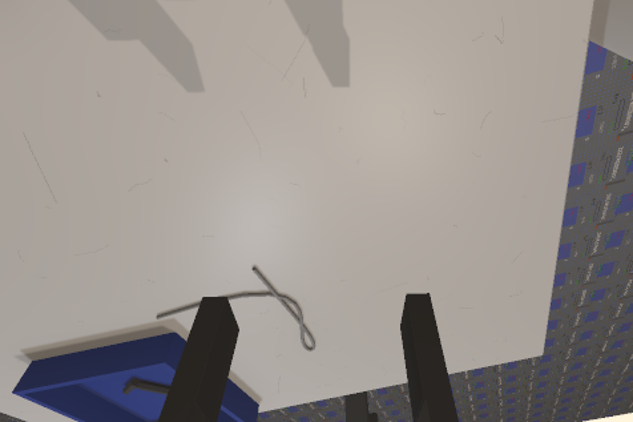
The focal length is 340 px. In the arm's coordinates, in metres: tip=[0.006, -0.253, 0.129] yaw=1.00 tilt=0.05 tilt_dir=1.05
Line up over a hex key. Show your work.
Hex key: pixel (146, 386)
Going straight down, the gripper lands at: (320, 158)
Gap right in the image: about -0.202 m
Gap up in the image: about -0.282 m
Image right, in the arm's axes = (cos(yaw), sin(yaw)) = (cos(1.00), sin(1.00)) = (0.540, 0.841)
Image up, in the arm's axes = (-sin(yaw), cos(yaw)) = (-0.841, 0.540)
Move = gap right * image right + gap up * image up = -0.202 * (0.540, 0.841) + (-0.282) * (-0.841, 0.540) = (0.128, -0.322) m
Goal = tip + move = (0.006, -0.253) + (0.128, -0.322) = (0.134, -0.575) m
Length of the move = sqrt(0.128^2 + (-0.322)^2) = 0.347 m
Lined up before moving (within 0.02 m)? 0.347 >= 0.02, so no
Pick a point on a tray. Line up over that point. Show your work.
Tray: pixel (108, 397)
Going straight down, the gripper lands at: (320, 158)
Gap right in the image: about -0.259 m
Gap up in the image: about -0.316 m
Image right, in the arm's axes = (cos(yaw), sin(yaw)) = (cos(1.00), sin(1.00)) = (0.540, 0.841)
Image up, in the arm's axes = (-sin(yaw), cos(yaw)) = (-0.841, 0.540)
Move = gap right * image right + gap up * image up = -0.259 * (0.540, 0.841) + (-0.316) * (-0.841, 0.540) = (0.126, -0.388) m
Goal = tip + move = (0.006, -0.253) + (0.126, -0.388) = (0.132, -0.641) m
Length of the move = sqrt(0.126^2 + (-0.388)^2) = 0.408 m
Lined up before moving (within 0.02 m)? 0.408 >= 0.02, so no
